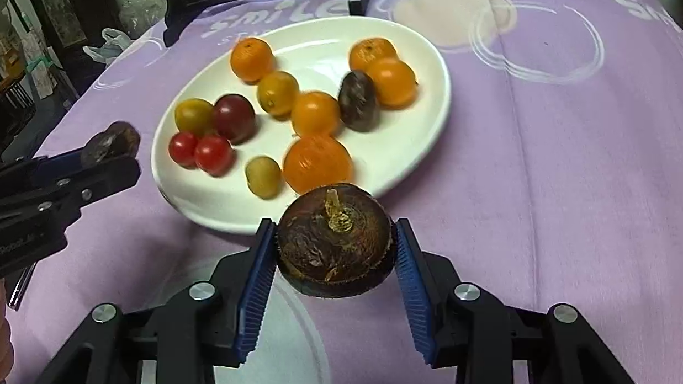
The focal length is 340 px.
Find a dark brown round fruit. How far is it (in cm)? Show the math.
Location: (335, 247)
Edge pixels: (277, 251), (391, 232)
Span in the image = √((391 − 277)² + (251 − 232)²) = 116 px
Real span ≈ 3.9 cm
Distance = focal length × real span / span in the image = 340 × 3.9 / 116 = 11.4 cm
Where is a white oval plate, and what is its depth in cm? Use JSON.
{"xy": [311, 50], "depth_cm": 34.9}
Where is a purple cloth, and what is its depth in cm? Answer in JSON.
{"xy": [596, 172], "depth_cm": 18.1}
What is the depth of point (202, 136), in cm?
28.5
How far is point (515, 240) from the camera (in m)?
0.18
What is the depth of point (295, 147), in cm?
21.4
